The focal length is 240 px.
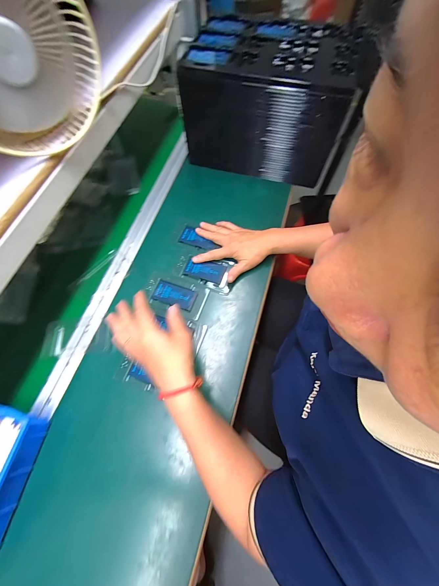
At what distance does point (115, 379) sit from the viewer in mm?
437

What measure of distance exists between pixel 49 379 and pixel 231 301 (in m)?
0.371

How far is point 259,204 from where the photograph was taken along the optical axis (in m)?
0.617

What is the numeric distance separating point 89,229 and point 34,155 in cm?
25.6

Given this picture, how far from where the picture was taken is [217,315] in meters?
0.481

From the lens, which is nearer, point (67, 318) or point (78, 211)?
point (67, 318)

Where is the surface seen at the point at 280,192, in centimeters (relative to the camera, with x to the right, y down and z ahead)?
(15.2, -25.0, 60.2)

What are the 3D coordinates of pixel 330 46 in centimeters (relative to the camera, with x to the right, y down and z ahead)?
(22.2, -49.4, 48.6)

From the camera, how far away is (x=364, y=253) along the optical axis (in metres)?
0.070

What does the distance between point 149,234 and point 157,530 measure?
1.748 ft

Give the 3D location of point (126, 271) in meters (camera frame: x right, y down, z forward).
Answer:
(-0.208, -0.049, 0.539)

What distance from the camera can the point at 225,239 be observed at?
1.706 ft

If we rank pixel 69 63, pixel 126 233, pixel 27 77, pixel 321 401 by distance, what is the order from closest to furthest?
pixel 321 401 → pixel 27 77 → pixel 69 63 → pixel 126 233

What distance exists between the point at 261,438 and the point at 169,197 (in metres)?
0.616

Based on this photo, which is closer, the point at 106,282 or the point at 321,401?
the point at 321,401

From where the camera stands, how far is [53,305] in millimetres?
552

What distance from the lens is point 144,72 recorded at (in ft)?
1.586

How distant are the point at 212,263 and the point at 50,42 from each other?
1.266 feet

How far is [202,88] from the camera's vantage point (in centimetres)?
46.3

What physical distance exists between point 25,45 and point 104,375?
456 millimetres

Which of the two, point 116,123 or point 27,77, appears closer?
point 27,77

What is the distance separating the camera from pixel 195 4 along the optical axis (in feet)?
1.713

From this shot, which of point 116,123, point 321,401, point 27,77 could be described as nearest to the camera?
point 321,401
